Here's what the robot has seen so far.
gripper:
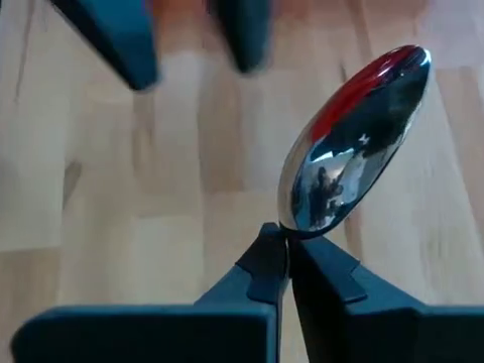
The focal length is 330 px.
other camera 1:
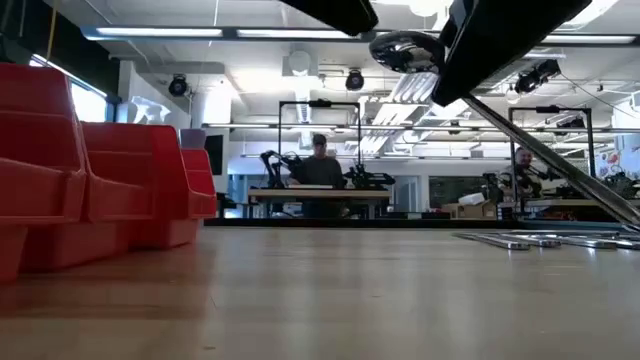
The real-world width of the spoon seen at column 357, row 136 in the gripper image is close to 22 millimetres.
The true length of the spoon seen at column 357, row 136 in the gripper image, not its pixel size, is 56 millimetres.
